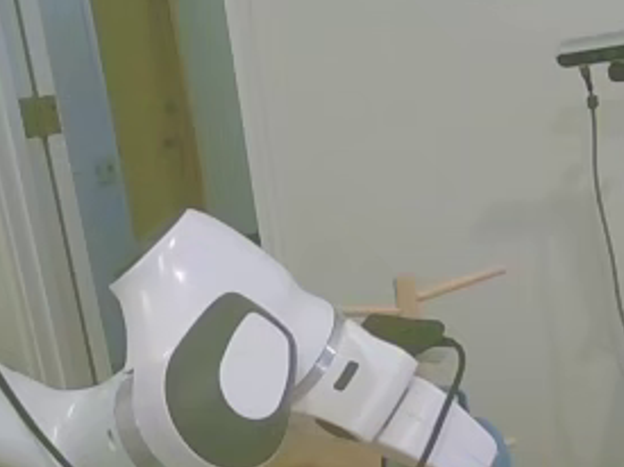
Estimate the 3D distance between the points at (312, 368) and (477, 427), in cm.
11.4
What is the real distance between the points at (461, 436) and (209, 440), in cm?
17.1
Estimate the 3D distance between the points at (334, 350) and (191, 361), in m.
0.12
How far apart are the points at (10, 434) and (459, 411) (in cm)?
27.8
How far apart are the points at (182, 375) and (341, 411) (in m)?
0.12
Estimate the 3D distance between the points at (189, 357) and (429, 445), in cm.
16.6
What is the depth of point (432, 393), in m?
0.57
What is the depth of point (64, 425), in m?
0.56
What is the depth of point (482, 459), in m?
0.58
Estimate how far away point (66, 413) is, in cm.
57.2
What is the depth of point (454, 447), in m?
0.57
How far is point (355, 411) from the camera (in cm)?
56.2
